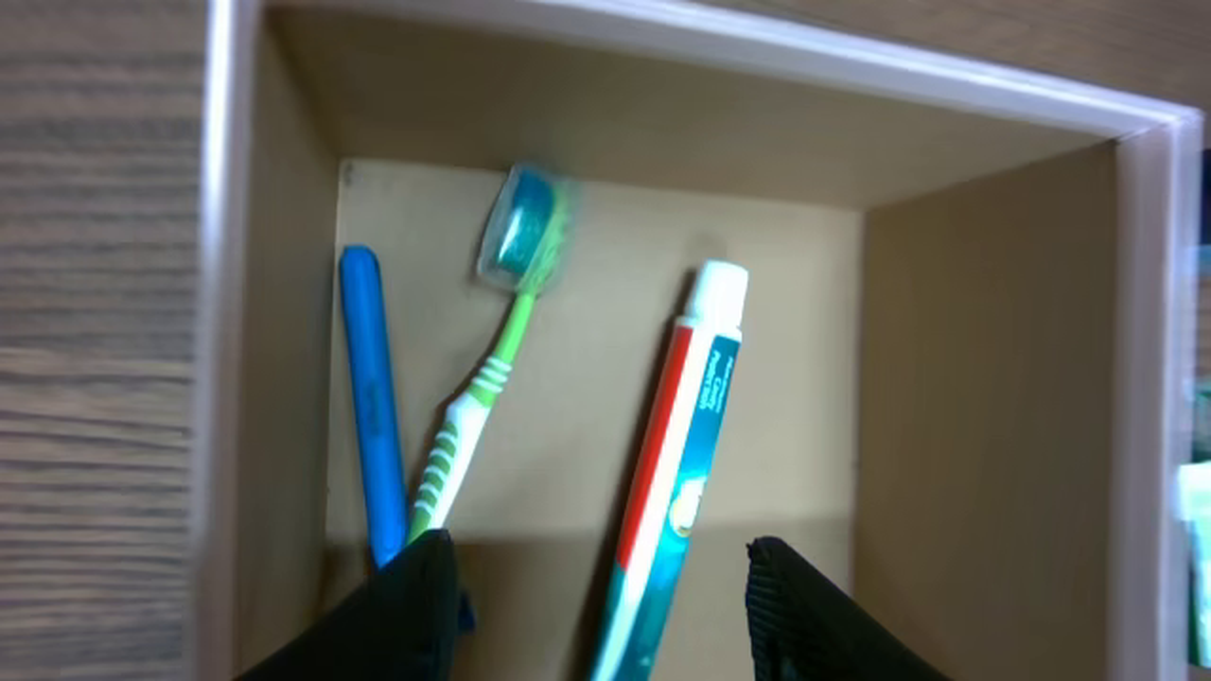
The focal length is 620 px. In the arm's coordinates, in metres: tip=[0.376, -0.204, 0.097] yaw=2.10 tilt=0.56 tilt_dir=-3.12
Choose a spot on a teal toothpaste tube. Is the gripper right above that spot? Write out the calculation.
Teal toothpaste tube: at (701, 362)
Spot straight below the gripper: (508, 456)
Error right in the image ≈ 0.054 m
Error up in the image ≈ 0.031 m
Image right, in the arm's axes = (cos(yaw), sin(yaw)) = (cos(2.10), sin(2.10)) = (-0.505, 0.863)
Image up, in the arm's axes = (-sin(yaw), cos(yaw)) = (-0.863, -0.505)
Move = error right × image right + error up × image up = 0.054 × (-0.505, 0.863) + 0.031 × (-0.863, -0.505) = (-0.054, 0.031) m
Goal = tip + move = (0.376, -0.204) + (-0.054, 0.031) = (0.322, -0.173) m
Distance to move = √((-0.054)² + 0.031²) = 0.062 m
Lined up (within 0.02 m)? 0.062 ≥ 0.02, so no
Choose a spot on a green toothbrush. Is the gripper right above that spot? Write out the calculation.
Green toothbrush: at (526, 227)
Spot straight below the gripper: (508, 456)
Error right in the image ≈ 0.000 m
Error up in the image ≈ 0.068 m
Image right, in the arm's axes = (cos(yaw), sin(yaw)) = (cos(2.10), sin(2.10)) = (-0.505, 0.863)
Image up, in the arm's axes = (-sin(yaw), cos(yaw)) = (-0.863, -0.505)
Move = error right × image right + error up × image up = 0.000 × (-0.505, 0.863) + 0.068 × (-0.863, -0.505) = (-0.059, -0.034) m
Goal = tip + move = (0.376, -0.204) + (-0.059, -0.034) = (0.317, -0.238) m
Distance to move = √((-0.059)² + (-0.034)²) = 0.068 m
Lined up (within 0.02 m)? 0.068 ≥ 0.02, so no
